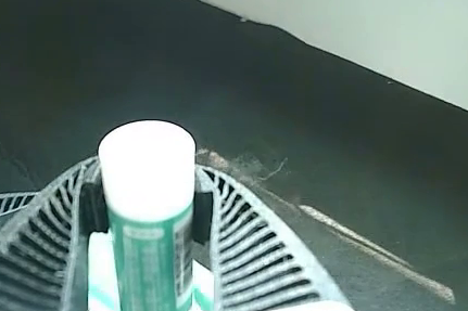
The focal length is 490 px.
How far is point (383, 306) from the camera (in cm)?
37.3
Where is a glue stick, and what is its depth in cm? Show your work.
Location: (146, 258)
Edge pixels: (113, 241), (190, 241)
Apparent span = 190 - 113 = 77 px
True span ≈ 2.0 cm
Distance from the camera = focal length * true span / apparent span = 490 * 2.0 / 77 = 12.7 cm
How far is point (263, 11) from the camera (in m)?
0.569
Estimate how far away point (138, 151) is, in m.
0.122
